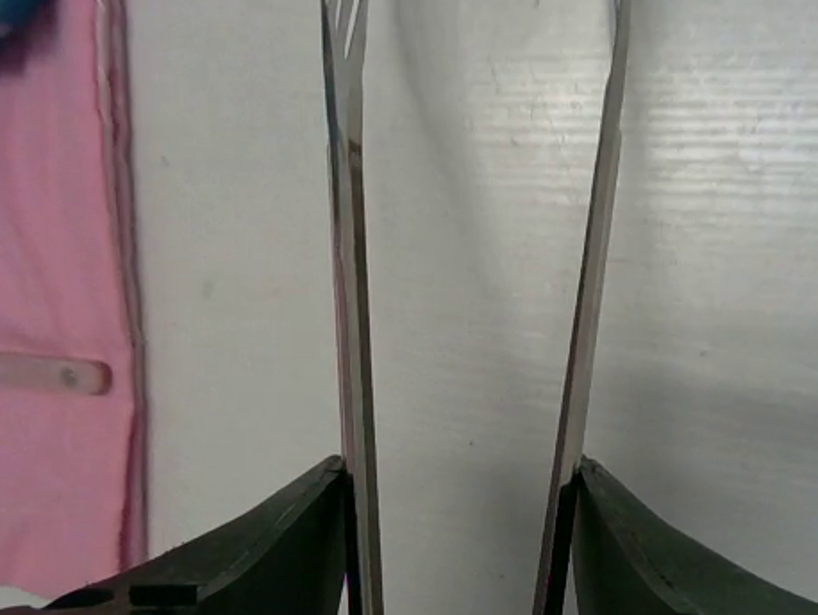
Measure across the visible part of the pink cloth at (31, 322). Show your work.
Real size ≈ 20.6 cm
Edge pixels: (31, 29), (31, 590)
Apparent size = 590 − 29 = 561 px
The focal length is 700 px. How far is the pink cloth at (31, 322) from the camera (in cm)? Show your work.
Distance from the camera = focal length × real size ÷ apparent size = 700 × 20.6 ÷ 561 = 25.7 cm
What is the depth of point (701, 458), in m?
0.21
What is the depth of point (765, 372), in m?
0.20
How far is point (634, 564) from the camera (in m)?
0.09
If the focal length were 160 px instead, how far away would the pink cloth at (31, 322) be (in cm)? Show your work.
Distance from the camera = focal length × real size ÷ apparent size = 160 × 20.6 ÷ 561 = 5.9 cm
